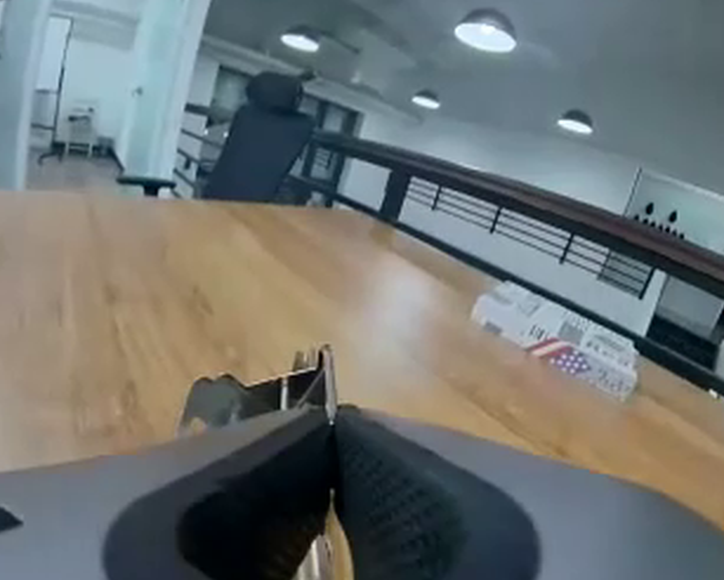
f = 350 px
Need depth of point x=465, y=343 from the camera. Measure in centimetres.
Depth: 49.0 centimetres.

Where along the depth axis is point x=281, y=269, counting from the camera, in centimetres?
54.4 centimetres, roughly.

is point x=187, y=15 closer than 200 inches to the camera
Yes.

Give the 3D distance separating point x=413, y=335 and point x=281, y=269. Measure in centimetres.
Roughly 22.3 centimetres in a straight line.

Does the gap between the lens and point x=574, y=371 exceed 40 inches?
No.

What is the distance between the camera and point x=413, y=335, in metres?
About 0.467 metres.

